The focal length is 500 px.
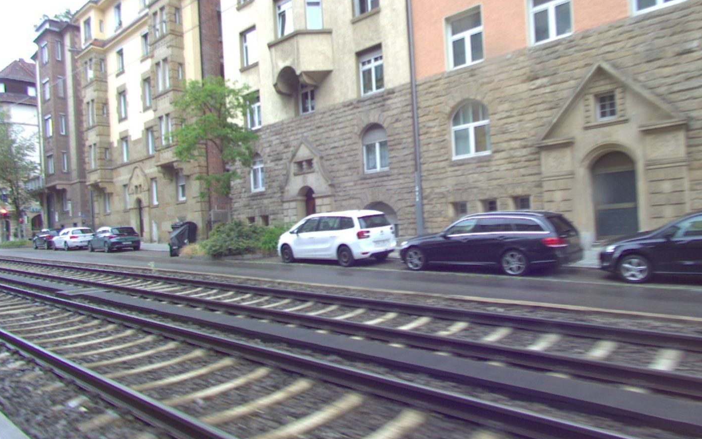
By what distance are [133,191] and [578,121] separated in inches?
1229

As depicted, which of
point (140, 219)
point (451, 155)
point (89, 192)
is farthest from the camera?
point (89, 192)

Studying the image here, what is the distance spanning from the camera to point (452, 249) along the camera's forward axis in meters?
12.6

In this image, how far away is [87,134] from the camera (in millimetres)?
40070

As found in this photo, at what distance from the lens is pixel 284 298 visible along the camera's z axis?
977 centimetres

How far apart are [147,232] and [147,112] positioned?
26.1ft

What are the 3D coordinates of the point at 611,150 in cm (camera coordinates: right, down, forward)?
(792, -205, 1468)

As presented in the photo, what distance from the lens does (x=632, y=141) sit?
13.7 metres

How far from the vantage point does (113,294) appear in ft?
33.8

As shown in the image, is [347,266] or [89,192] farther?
[89,192]

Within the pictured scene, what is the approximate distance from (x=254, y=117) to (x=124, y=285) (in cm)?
1563

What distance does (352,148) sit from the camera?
70.0 ft

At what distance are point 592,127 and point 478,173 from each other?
4006 mm

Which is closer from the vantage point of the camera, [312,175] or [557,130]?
[557,130]

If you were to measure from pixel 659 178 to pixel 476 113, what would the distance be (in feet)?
29.1

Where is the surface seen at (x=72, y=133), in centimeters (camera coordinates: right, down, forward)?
(-2422, -730, 4476)

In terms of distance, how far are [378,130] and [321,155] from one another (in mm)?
3256

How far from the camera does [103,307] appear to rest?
9.54 m

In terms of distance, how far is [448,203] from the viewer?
18.1 metres

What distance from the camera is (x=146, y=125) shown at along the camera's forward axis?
114 ft

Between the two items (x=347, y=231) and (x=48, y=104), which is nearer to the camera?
(x=347, y=231)

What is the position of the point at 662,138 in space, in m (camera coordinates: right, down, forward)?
(8.48, -2.14, 13.05)

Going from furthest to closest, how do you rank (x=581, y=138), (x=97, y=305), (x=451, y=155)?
(x=451, y=155), (x=581, y=138), (x=97, y=305)
